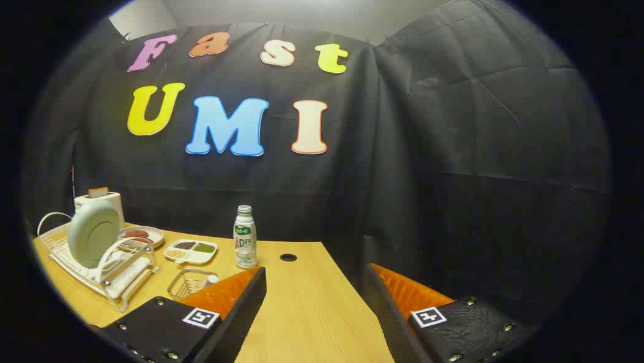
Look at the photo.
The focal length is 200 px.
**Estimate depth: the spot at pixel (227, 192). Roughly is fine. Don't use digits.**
Seven hundred ninety-one millimetres.

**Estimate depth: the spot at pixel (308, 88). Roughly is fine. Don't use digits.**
Nine hundred twenty-four millimetres.

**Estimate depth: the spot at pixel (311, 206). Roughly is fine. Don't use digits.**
Nine hundred eight millimetres.

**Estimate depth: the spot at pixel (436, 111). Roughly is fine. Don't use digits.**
Six hundred fifty-six millimetres.

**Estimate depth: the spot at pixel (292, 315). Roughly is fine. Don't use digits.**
Two hundred eighty-four millimetres.

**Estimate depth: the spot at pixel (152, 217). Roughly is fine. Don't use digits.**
Six hundred forty-four millimetres.

